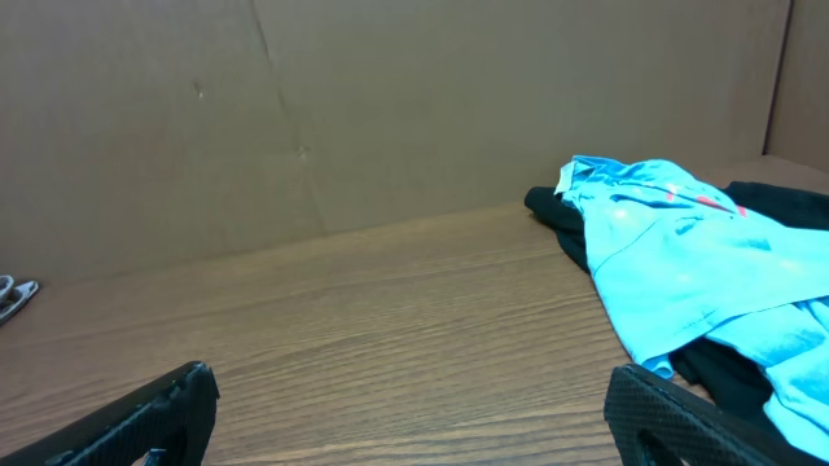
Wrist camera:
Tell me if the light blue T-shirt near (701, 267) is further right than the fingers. yes
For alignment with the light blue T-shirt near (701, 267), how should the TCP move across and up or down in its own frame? 23.8 cm right / 9.9 cm down
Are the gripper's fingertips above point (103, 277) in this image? no
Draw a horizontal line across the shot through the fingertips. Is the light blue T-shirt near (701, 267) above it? yes
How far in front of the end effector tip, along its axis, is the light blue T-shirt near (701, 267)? 23.0 cm
